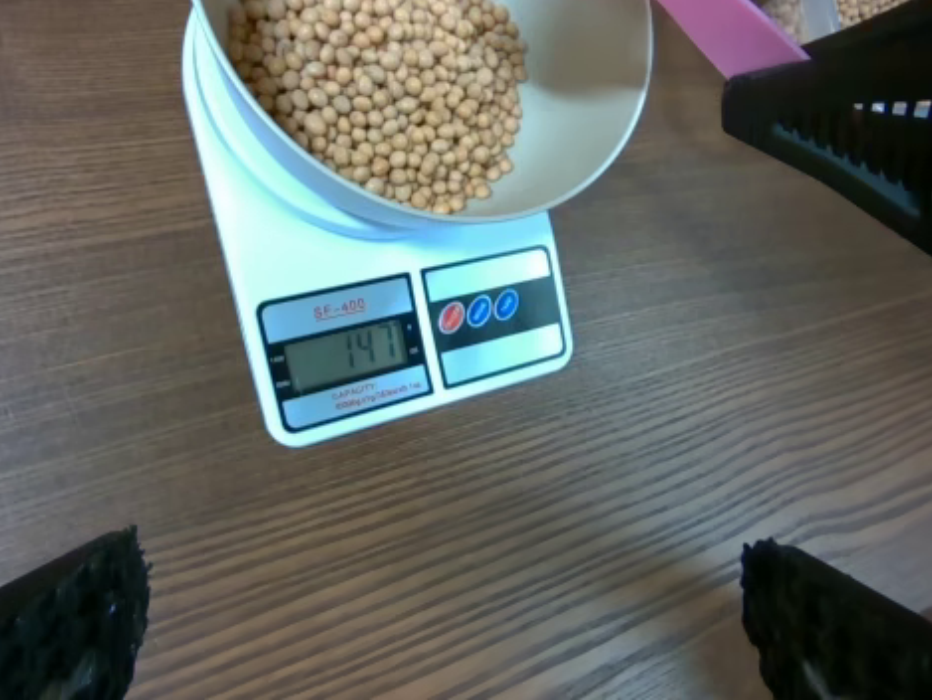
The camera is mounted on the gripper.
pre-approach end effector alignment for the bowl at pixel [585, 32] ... 52 mm right and 71 mm up
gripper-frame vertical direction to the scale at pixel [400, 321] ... down
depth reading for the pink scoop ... 178 mm
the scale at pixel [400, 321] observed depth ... 286 mm
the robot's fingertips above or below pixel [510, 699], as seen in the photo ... above
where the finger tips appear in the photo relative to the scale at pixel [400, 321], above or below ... below
